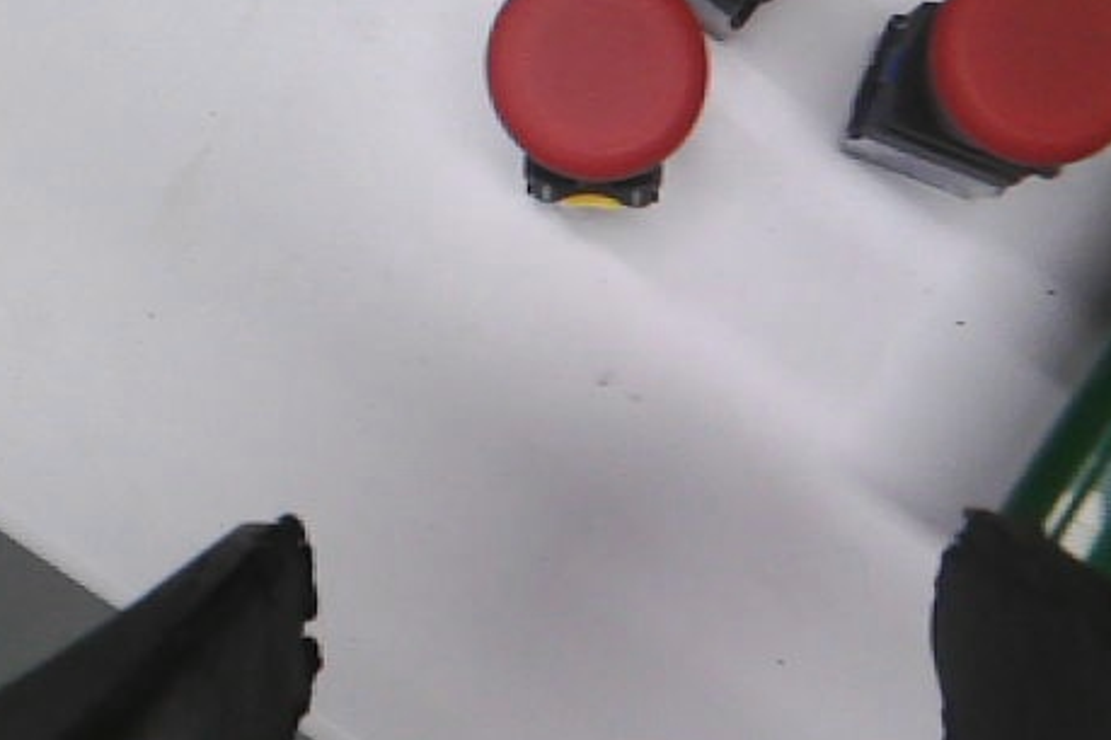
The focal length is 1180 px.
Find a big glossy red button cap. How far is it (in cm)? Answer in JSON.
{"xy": [596, 51], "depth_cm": 20.3}
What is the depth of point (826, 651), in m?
0.279
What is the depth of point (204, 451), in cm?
27.5
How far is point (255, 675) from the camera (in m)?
0.103
